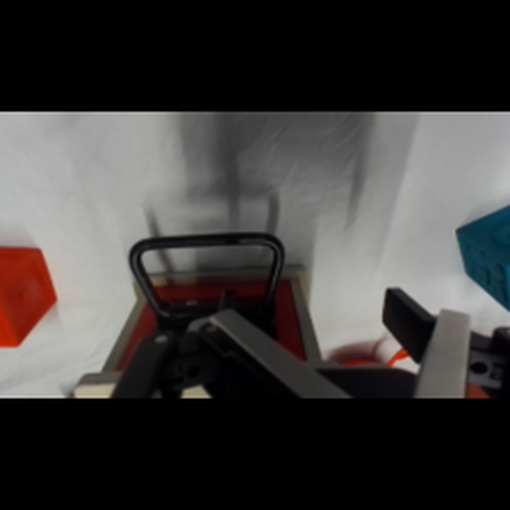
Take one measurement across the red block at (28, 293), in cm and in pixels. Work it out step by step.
Real size ≈ 6.8 cm
Opposite edges: (28, 249), (28, 333)
Size in the image = 333 − 249 = 84 px
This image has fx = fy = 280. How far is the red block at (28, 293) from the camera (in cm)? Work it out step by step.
Distance = focal length × real size ÷ size in the image = 280 × 6.8 ÷ 84 = 22.7 cm
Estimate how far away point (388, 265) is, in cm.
25.4
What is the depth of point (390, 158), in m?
0.206
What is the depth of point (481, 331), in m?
0.303
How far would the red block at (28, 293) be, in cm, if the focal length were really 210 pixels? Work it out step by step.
Distance = focal length × real size ÷ size in the image = 210 × 6.8 ÷ 84 = 17.0 cm
